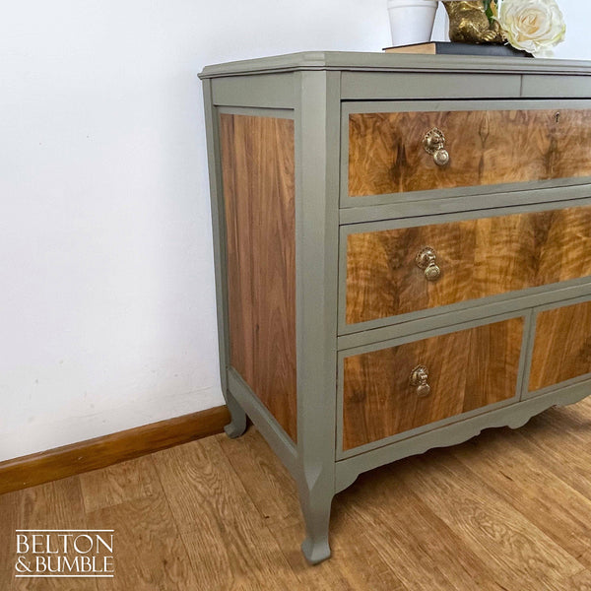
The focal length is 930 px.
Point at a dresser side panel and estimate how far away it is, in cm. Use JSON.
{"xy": [261, 258], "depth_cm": 165.0}
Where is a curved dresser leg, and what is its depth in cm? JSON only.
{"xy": [315, 523], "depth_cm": 161.2}
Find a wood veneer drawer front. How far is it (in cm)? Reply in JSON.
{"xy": [447, 380], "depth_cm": 166.8}
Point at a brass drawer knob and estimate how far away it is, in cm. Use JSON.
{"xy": [436, 146], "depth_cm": 150.6}
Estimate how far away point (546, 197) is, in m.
1.649
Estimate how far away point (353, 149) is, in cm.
144.5
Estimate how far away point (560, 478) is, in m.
1.826
